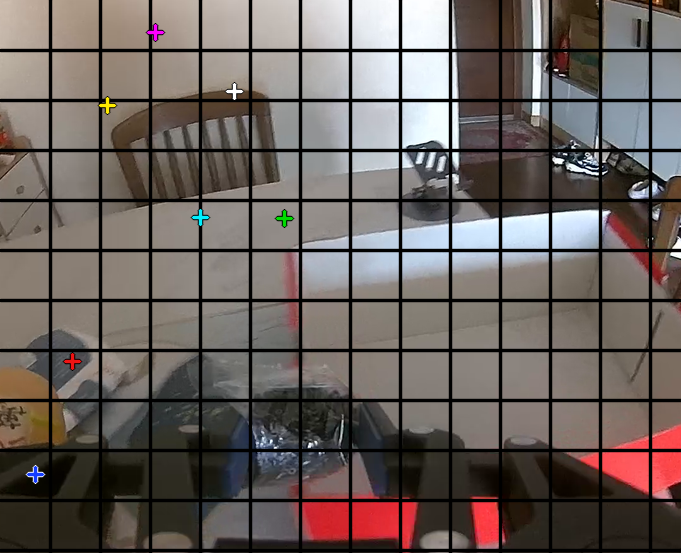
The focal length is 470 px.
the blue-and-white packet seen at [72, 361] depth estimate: 14.9 in.
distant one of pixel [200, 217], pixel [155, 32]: Pixel [155, 32].
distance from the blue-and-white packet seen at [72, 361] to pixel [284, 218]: 13.0 in.
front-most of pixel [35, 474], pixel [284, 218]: Pixel [35, 474].
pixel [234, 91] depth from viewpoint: 45.7 in.
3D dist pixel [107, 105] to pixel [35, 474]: 53.4 in.
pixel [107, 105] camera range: 45.6 in.
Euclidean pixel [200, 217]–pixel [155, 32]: 30.7 in.
